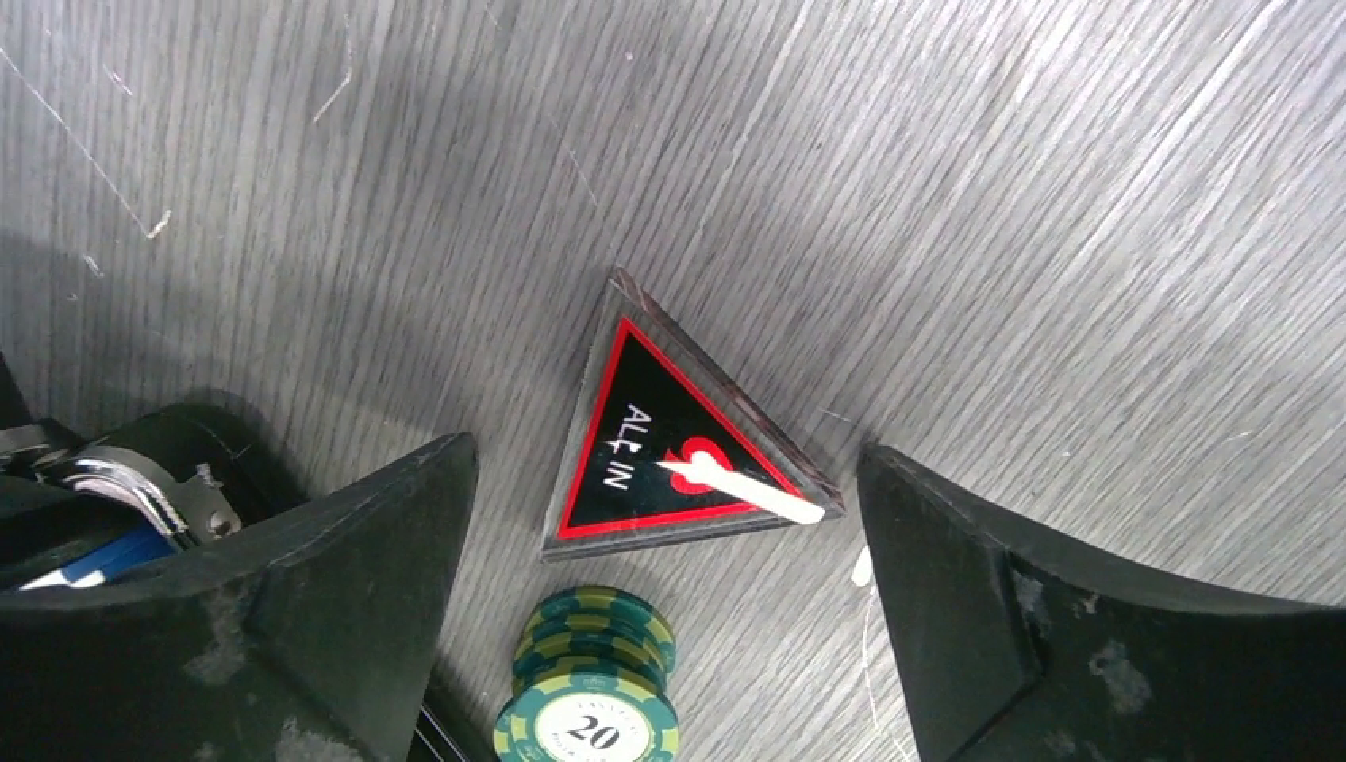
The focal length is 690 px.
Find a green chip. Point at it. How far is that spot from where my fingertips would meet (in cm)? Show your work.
Where the fingertips would meet: at (662, 460), depth ≈ 14.9 cm
Green chip: at (591, 715), depth ≈ 15.8 cm
Forward = object depth − fingertip depth = 15.8 − 14.9 = 0.9 cm
Right of the fingertips ≈ -1.7 cm
Down from the fingertips ≈ 6.0 cm
Distance = √(forward² + right² + down²) = √(0.9² + (-1.7)² + 6.0²) = 6.3 cm
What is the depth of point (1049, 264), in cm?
13.1
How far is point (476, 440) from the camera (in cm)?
15.4
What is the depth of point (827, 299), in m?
0.14
